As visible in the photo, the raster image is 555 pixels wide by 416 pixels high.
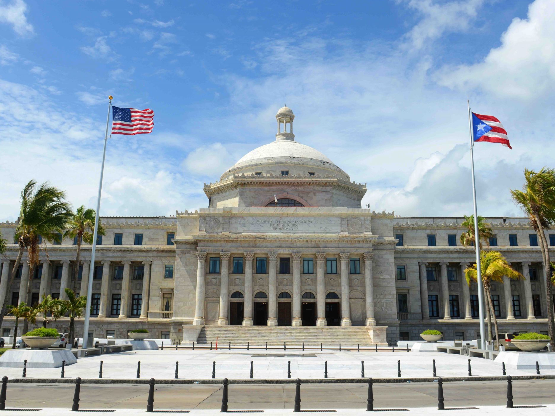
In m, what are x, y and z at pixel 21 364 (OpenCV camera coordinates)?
(-13.61, 8.34, 28.56)

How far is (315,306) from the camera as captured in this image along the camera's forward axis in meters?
62.3

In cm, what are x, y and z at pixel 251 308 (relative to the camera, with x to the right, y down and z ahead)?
(-294, 1119, 5964)

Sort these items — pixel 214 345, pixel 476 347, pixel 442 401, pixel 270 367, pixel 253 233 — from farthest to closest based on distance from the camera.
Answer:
pixel 253 233, pixel 214 345, pixel 476 347, pixel 270 367, pixel 442 401

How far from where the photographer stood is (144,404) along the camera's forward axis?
1686 cm

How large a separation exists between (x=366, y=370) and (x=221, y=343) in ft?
93.2

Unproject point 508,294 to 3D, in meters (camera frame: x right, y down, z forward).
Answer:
(28.92, 10.89, 66.90)

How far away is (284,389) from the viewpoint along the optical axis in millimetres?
20975

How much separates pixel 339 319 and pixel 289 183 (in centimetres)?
1807

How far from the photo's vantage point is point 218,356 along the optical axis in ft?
121

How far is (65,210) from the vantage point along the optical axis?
41.3m

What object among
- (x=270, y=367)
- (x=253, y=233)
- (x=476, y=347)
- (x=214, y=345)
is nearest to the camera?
(x=270, y=367)

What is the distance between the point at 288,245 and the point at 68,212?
2671cm

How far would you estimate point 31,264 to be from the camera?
41881mm

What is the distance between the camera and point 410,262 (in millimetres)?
68657

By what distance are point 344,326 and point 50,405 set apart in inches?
1711

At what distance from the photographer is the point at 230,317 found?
6175cm

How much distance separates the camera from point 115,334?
214ft

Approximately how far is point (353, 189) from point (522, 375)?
1873 inches

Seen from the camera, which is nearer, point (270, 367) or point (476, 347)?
point (270, 367)

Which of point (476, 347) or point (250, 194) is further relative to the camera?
point (250, 194)

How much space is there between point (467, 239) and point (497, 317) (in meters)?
18.0
